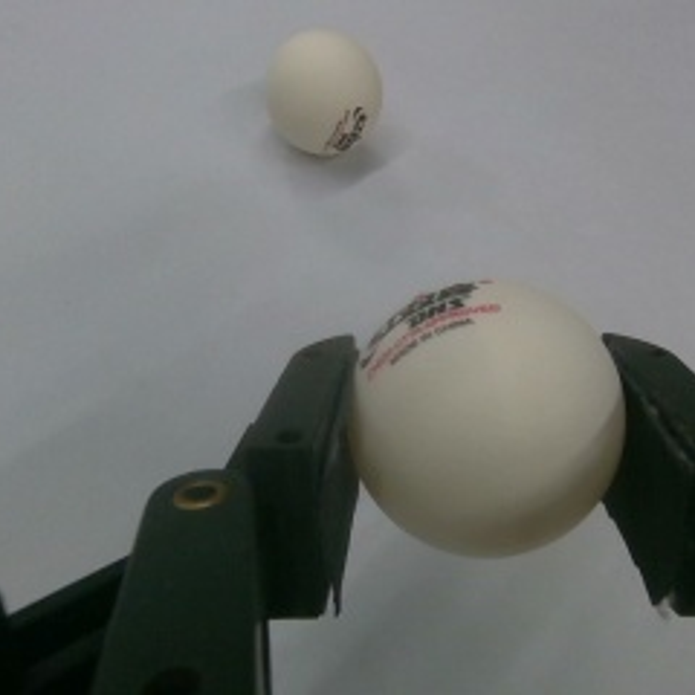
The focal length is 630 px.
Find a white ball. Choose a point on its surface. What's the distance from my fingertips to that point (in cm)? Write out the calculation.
Where the fingertips would meet: at (471, 389), depth ≈ 11.4 cm
White ball: at (325, 82), depth ≈ 19.9 cm
Forward = object depth - fingertip depth = 19.9 - 11.4 = 8.5 cm
Right of the fingertips ≈ -3.9 cm
Down from the fingertips ≈ -9.2 cm
Straight-line distance = sqrt(forward^2 + right^2 + down^2) = sqrt(8.5^2 + (-3.9)^2 + (-9.2)^2) = 13.1 cm
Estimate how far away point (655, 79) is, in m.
0.301
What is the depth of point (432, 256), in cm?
21.4
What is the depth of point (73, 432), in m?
0.160
